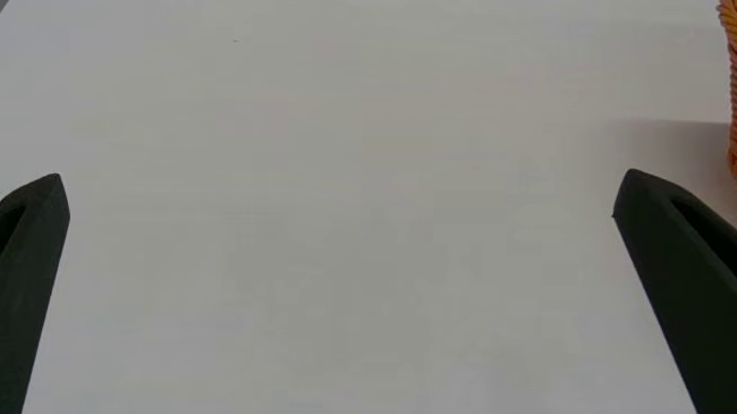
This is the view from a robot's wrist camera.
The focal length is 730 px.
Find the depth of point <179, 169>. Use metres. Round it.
0.41 m.
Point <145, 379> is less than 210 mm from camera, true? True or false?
False.
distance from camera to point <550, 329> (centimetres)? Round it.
36 cm.
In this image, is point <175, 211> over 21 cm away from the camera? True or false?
True.
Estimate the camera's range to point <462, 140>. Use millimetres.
453 mm.
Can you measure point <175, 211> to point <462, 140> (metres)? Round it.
0.18 m.
